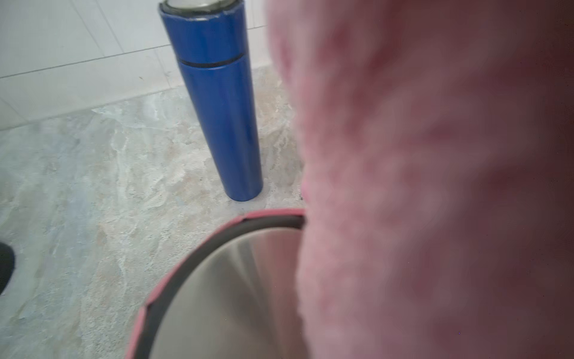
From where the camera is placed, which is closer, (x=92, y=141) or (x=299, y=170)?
(x=299, y=170)

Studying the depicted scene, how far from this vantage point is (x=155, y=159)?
35.5cm

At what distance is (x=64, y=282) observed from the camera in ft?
0.82

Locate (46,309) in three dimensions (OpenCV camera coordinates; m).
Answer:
(-0.273, 0.133, 0.234)

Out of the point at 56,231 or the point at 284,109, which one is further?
the point at 284,109

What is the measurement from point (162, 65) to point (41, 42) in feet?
0.63

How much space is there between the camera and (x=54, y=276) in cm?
25.3

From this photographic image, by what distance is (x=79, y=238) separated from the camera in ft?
0.91

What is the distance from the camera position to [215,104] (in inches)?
7.10

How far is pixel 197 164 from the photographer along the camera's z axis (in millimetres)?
348

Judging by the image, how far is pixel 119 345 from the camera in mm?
216

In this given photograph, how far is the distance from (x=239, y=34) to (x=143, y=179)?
28.0 centimetres

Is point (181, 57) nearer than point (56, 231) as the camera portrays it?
Yes

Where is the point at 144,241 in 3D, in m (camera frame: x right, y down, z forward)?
(-0.184, 0.069, 0.276)

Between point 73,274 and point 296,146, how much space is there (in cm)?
35.9

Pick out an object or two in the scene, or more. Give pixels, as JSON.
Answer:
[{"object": "cloth", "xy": [435, 186]}]

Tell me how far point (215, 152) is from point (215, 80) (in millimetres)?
84

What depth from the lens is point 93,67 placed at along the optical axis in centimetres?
41.7
